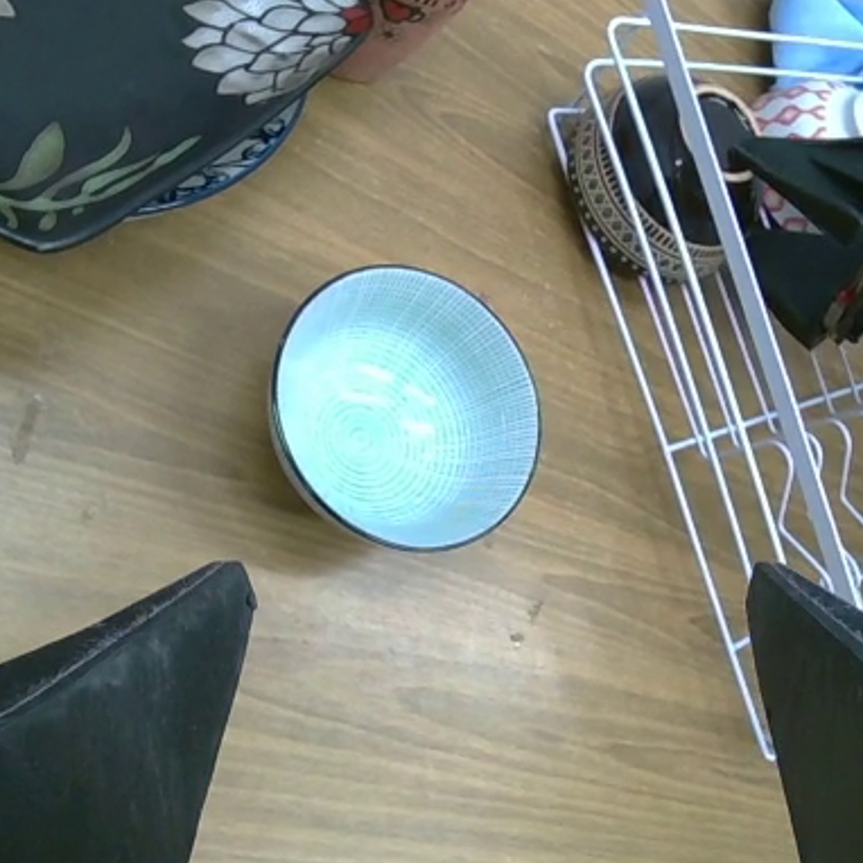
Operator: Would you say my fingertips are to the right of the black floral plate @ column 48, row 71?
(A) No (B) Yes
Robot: B
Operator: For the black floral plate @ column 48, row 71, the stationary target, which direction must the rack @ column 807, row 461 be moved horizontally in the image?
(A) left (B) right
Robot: A
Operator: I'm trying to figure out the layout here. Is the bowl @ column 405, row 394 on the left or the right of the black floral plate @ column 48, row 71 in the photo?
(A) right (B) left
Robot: A
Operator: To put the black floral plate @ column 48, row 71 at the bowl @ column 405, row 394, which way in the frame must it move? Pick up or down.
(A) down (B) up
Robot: A
